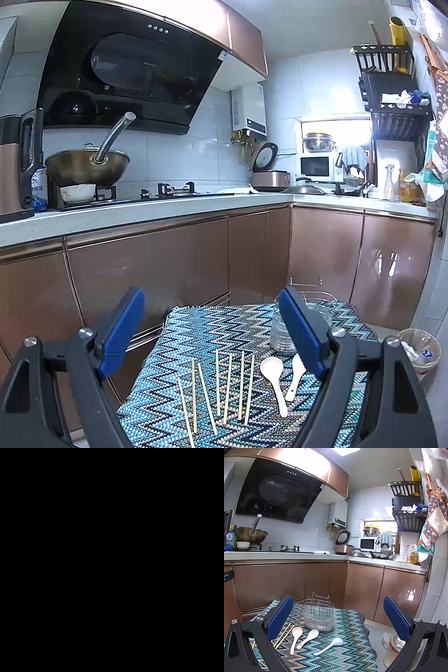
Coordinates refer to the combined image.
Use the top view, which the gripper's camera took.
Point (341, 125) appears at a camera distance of 1480 mm.
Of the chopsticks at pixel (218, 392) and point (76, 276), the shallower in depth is the chopsticks at pixel (218, 392).
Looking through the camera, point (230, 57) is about 986 mm away.
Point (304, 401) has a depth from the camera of 274 mm.
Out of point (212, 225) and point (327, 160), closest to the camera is point (212, 225).
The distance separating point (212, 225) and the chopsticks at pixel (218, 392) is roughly 533 mm.
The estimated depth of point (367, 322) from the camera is 973 mm.
